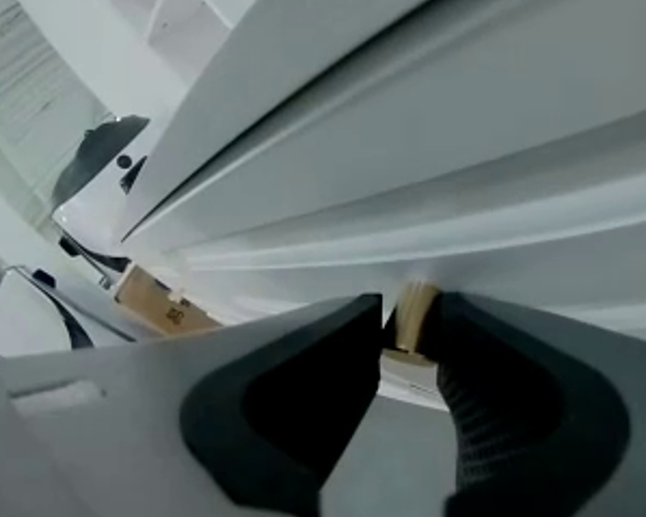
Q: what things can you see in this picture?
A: a black-tipped gripper, a gold knob, white drawer or cabinet fronts, a brown box and some white and black objects in the background.
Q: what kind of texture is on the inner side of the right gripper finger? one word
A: ridged
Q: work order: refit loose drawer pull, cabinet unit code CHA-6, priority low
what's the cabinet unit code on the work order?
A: the cabinet unit code is CHA-6.
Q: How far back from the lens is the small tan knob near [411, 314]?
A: 4 in.
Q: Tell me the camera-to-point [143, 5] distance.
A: 24 in.
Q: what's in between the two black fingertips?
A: a small gold knob
